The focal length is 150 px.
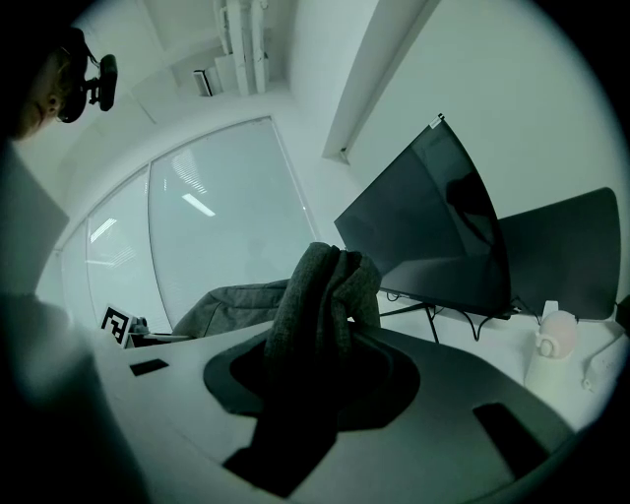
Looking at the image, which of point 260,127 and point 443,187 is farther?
point 260,127

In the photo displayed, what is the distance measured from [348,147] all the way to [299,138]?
398 mm

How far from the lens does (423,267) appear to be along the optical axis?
0.314 m

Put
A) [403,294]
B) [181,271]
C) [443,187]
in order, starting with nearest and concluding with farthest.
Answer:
[443,187]
[403,294]
[181,271]

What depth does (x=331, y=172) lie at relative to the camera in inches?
39.40

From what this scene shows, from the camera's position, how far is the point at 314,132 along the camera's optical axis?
3.196ft

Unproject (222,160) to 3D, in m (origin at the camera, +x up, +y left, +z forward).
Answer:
(0.651, 0.679, 0.900)

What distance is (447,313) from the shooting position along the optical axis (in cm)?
36.1

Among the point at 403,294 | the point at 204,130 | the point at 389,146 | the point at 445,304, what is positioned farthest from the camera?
the point at 204,130

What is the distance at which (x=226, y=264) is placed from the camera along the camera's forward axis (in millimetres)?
839

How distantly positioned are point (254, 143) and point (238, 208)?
554 millimetres

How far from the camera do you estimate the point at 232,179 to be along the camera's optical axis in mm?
901

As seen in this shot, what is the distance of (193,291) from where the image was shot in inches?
30.54

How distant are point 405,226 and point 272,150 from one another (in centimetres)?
109.2

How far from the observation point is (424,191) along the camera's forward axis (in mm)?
235

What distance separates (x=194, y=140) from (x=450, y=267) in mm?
1709

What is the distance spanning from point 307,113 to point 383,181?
112.6cm

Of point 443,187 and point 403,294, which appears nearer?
point 443,187

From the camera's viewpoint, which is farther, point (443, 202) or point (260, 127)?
point (260, 127)

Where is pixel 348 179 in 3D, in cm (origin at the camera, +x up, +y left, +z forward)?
(50.7, -24.6, 101.2)

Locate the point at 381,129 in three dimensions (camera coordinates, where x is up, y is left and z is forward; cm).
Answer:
(61.4, -33.9, 60.3)

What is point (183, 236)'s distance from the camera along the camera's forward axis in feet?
2.618

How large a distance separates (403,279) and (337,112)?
0.883m
